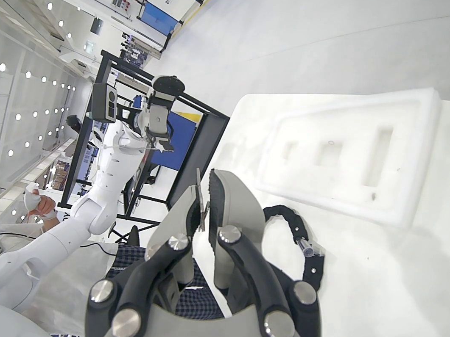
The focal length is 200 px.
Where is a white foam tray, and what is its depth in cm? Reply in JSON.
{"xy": [356, 157], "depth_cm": 33.3}
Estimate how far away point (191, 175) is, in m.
1.382
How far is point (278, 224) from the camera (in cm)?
46.9
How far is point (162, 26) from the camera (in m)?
4.451
